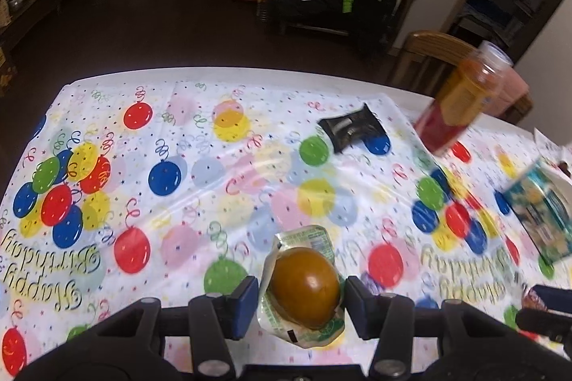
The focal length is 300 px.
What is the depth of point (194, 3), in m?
1.736
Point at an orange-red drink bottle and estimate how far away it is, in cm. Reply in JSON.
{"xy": [475, 81], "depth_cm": 30.0}
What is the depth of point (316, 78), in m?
0.434
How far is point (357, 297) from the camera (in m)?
0.125
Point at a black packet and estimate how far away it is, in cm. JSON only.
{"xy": [359, 124], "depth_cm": 36.0}
